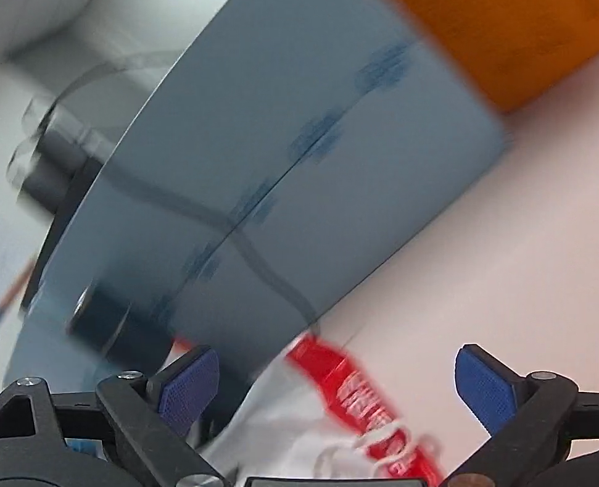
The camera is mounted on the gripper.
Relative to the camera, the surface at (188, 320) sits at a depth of 527 millimetres.
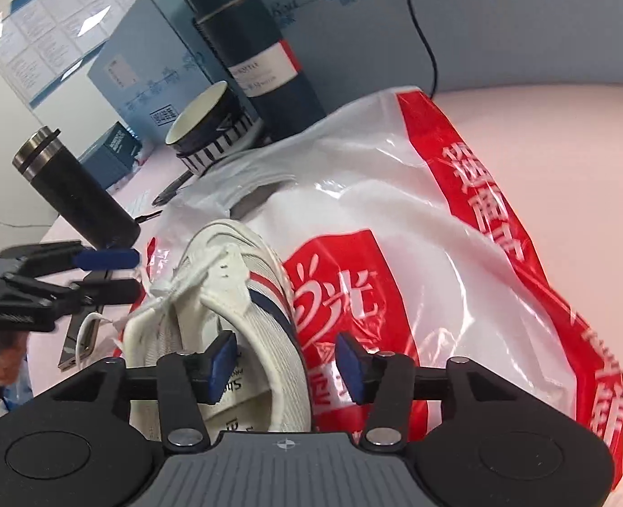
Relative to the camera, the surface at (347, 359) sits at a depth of 114 millimetres.
